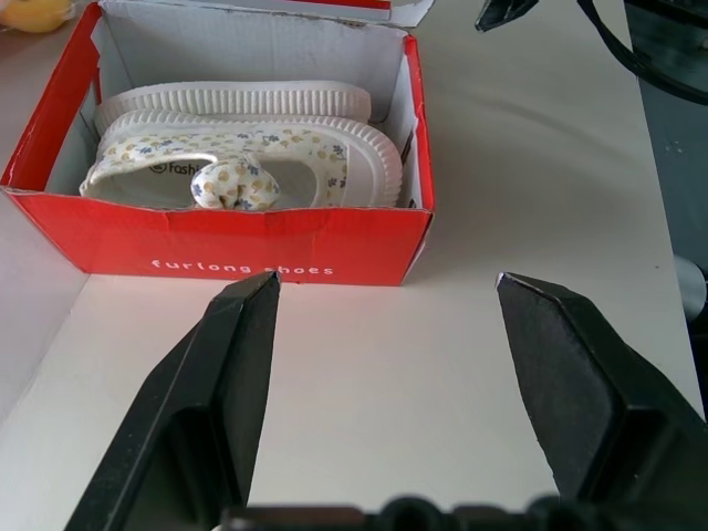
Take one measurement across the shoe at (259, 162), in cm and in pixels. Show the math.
Real size ≈ 14.4 cm
Edge pixels: (97, 157), (400, 168)
Size in the image = √((400 - 97)² + (168 - 157)²) = 303 px
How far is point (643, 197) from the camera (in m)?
0.311
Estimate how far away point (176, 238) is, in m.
0.191
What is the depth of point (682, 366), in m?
0.250
